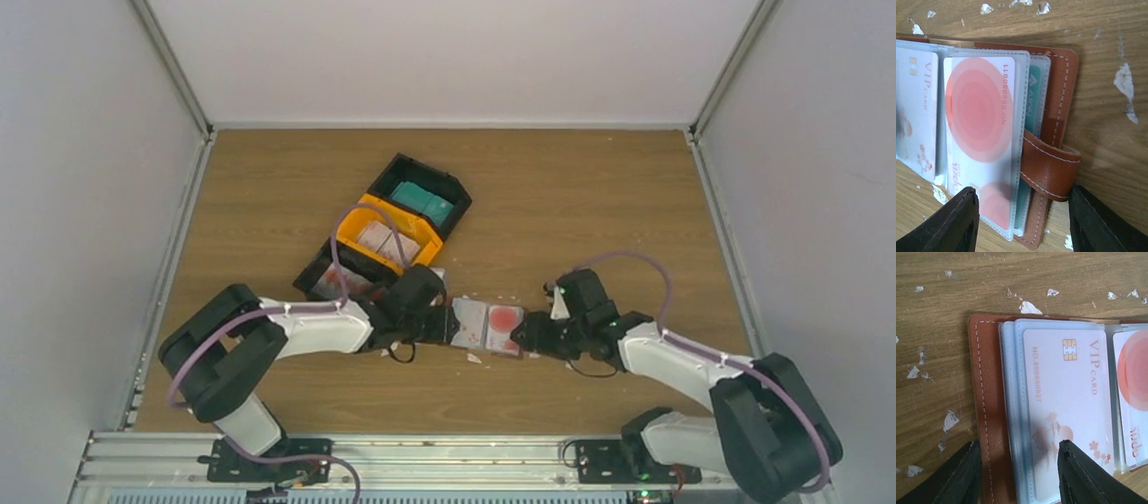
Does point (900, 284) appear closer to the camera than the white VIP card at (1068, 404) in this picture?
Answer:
Yes.
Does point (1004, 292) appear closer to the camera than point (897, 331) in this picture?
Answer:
No.
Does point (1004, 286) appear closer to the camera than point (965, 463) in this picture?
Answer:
No.
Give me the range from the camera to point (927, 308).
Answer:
Roughly 0.089 m.
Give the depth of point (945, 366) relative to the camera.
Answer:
Roughly 0.092 m.
